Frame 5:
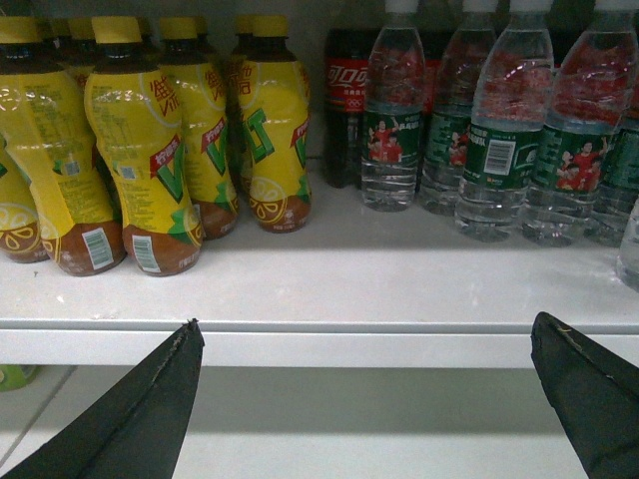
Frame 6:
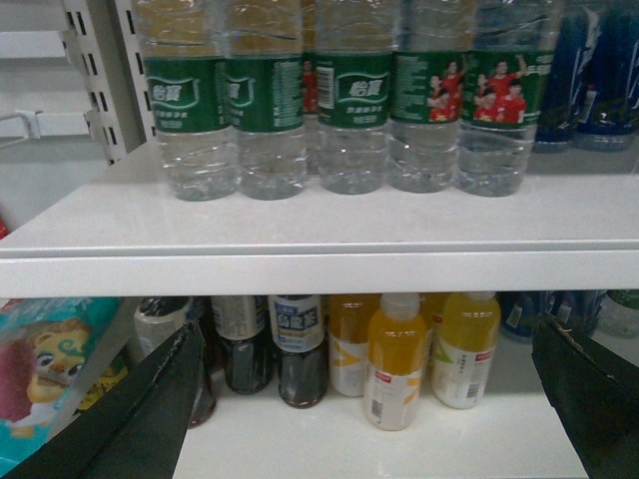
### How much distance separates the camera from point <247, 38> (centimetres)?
29.4

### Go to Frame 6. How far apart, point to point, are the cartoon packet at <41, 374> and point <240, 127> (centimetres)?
36.9

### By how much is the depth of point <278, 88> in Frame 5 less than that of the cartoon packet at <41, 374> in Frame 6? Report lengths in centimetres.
9.5

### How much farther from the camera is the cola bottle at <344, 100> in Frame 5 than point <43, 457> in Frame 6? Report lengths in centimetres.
41.1

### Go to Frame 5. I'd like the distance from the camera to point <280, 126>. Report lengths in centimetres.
36.9

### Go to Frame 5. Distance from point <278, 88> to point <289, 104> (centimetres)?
1.7

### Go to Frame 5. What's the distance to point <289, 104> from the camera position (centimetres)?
36.3

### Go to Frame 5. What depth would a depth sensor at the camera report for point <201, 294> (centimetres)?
34.1

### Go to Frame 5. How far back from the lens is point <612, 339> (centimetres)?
31.1

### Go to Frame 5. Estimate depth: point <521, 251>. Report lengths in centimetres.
40.2

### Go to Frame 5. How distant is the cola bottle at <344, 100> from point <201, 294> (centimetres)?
28.2

